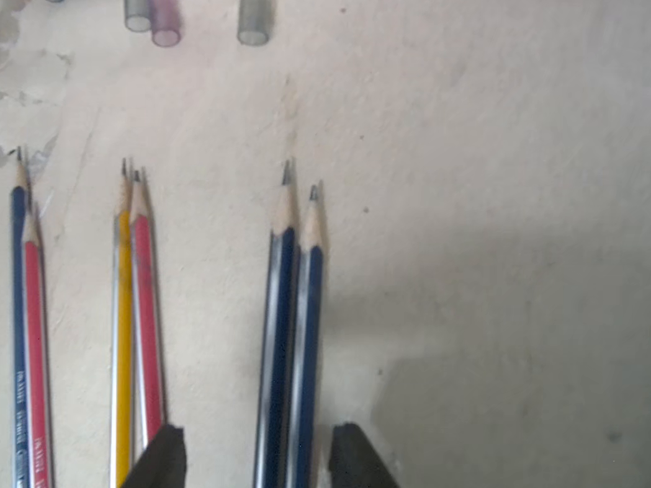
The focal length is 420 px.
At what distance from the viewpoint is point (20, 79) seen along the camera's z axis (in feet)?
0.56

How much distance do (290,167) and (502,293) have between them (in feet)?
0.21

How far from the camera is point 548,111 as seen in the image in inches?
4.11

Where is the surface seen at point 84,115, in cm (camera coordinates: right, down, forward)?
(-9.9, -4.9, 15.5)

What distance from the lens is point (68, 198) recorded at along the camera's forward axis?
156 mm

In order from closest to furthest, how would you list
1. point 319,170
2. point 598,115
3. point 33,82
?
point 598,115
point 319,170
point 33,82

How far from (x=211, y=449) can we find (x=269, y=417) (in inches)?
1.03

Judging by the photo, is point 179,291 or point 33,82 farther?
point 33,82

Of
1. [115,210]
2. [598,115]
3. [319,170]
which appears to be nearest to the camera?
[598,115]

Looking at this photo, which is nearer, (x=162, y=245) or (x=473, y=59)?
(x=473, y=59)

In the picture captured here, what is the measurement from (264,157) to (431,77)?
0.167 ft

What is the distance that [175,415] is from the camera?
134 mm

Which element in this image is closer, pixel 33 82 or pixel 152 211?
pixel 152 211

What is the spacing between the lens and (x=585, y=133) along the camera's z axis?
0.335ft

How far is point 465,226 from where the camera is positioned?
10.9cm

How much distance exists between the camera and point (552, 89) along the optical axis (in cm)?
10.4

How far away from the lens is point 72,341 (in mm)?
151

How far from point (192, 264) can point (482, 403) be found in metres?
0.09

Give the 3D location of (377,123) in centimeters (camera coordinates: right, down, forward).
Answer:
(1.3, -3.1, 11.7)

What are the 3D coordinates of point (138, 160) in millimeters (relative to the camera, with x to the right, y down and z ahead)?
(-69, -29, 144)

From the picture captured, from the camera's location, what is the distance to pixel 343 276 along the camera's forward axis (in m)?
0.12

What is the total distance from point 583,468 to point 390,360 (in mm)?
42

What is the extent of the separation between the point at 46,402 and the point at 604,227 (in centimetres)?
18.6
